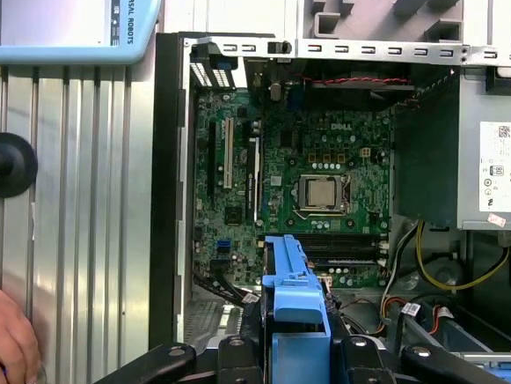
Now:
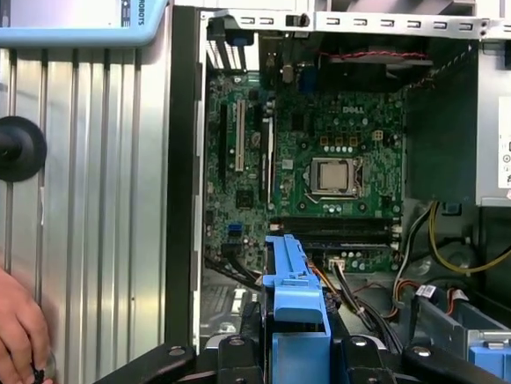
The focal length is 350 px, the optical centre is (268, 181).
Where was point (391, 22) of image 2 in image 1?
[372, 49]
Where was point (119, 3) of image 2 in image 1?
[108, 22]
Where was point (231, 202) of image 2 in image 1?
[220, 218]
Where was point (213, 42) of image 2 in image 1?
[199, 64]
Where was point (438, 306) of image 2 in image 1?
[423, 323]
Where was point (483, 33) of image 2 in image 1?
[463, 59]
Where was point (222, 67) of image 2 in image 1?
[210, 85]
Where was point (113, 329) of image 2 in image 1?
[104, 344]
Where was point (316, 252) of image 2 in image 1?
hidden
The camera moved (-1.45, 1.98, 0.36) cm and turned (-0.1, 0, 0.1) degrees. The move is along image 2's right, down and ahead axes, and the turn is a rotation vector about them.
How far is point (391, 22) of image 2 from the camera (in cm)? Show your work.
Match in image 1: (372, 49)
Lens distortion: small
Corrected for the turn = (372, 49) rotated by (0.1, 0, -0.1) degrees = (372, 48)
Parallax in y = 48 - 22 = 26 px
Pixels from centre = 48 - 181 = -133 px
Depth = (focal length * move down - pixels from centre * move ahead) / parallax = (350 * 1.98 - (-133) * 0.36) / 26 = (693 - (-47.88)) / 26 = 740.88 / 26 = 28.5 cm
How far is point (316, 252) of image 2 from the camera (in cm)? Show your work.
Match in image 1: hidden, so can't triangulate
Depth by eye ≈ 42.1 cm
